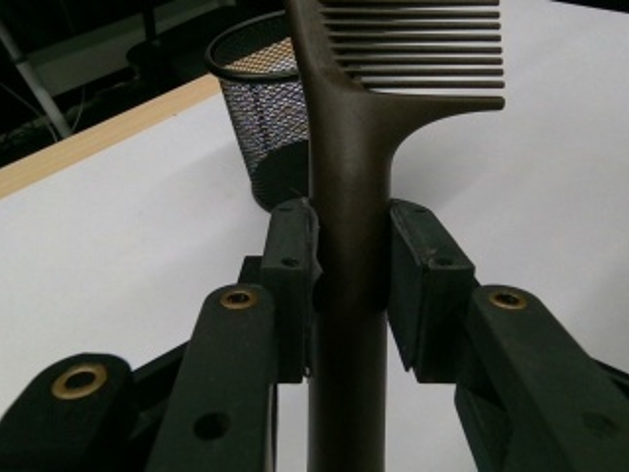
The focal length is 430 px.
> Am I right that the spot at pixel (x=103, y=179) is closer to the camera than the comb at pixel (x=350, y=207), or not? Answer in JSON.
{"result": false}
